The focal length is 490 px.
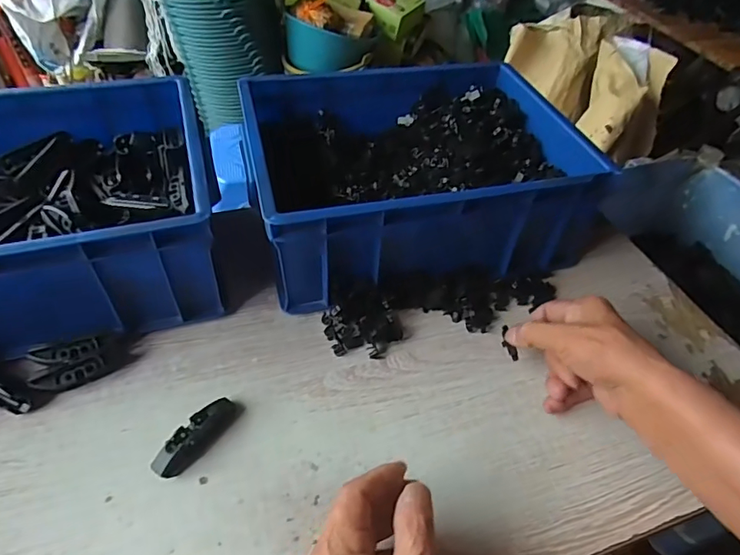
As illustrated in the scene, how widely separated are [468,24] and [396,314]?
2059 millimetres

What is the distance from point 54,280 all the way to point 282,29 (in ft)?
4.261

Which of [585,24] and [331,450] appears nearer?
[331,450]

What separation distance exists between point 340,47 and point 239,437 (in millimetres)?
1257

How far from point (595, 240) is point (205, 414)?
44.3cm

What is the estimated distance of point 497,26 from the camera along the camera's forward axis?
2.281 m

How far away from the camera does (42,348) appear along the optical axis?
0.430 meters

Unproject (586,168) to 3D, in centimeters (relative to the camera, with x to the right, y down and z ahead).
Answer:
(22.2, -11.1, 49.8)

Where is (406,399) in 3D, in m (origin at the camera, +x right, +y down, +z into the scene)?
(0.032, 0.106, 0.430)

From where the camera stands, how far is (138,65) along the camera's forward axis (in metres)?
1.535

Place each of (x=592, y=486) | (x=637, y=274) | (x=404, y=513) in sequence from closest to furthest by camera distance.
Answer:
(x=404, y=513), (x=592, y=486), (x=637, y=274)

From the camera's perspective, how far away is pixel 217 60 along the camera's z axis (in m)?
1.429

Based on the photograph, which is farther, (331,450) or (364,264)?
(364,264)

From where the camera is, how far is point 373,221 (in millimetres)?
419

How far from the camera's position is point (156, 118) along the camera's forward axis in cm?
56.0

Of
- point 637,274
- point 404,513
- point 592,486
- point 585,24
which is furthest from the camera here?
point 585,24

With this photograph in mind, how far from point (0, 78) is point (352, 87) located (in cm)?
157.5

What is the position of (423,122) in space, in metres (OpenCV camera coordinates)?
(0.065, -0.188, 0.599)

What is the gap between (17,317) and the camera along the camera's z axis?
0.407m

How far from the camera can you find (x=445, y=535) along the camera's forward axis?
1.156 ft

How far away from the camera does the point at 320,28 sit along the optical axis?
1357 mm

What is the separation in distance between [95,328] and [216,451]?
0.158 meters

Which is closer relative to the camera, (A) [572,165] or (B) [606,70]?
(A) [572,165]
